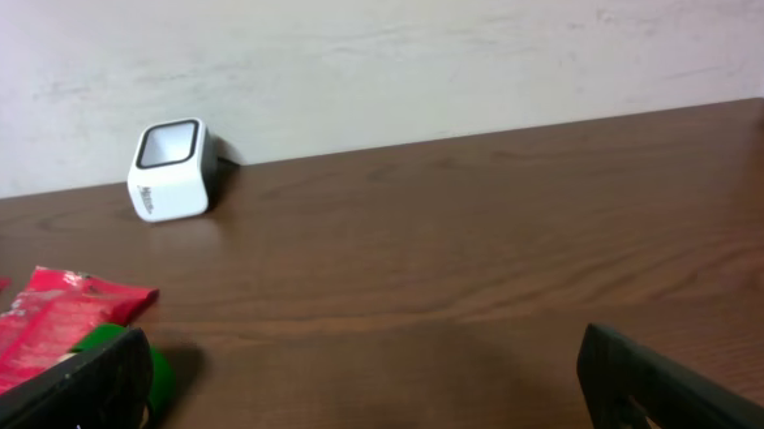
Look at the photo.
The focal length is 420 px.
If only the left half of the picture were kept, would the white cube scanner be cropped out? no
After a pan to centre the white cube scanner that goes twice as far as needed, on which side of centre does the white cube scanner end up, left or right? right
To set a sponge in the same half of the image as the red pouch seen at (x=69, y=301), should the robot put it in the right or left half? left
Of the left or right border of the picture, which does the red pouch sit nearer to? left
